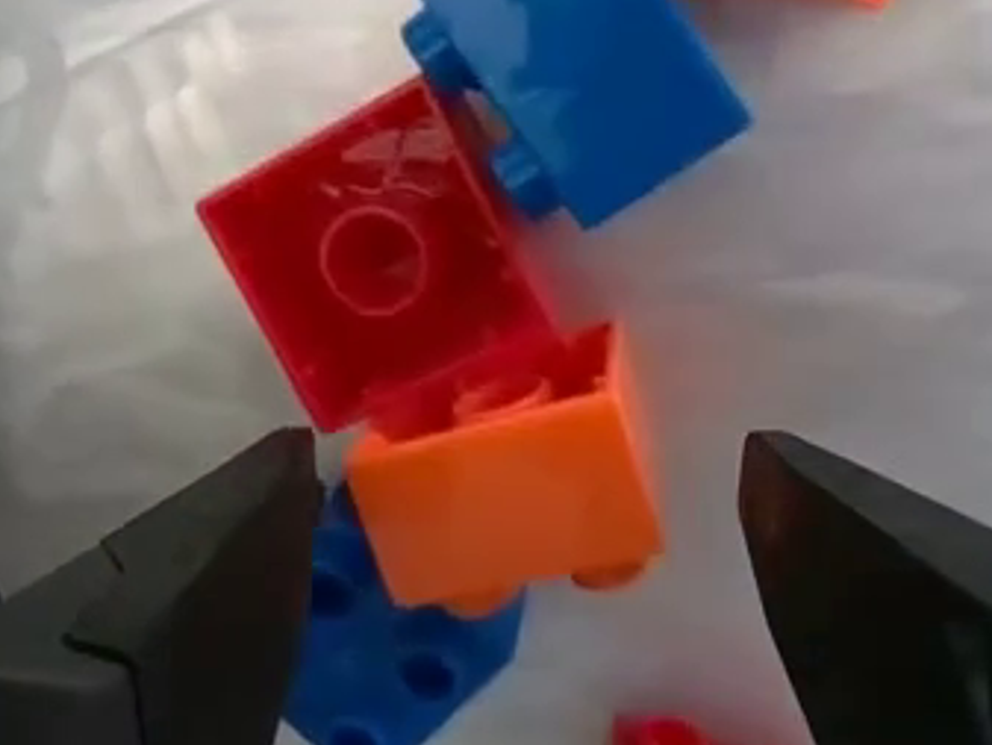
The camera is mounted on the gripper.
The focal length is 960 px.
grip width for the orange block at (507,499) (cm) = 3.2
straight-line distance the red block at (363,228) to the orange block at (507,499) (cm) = 3.4
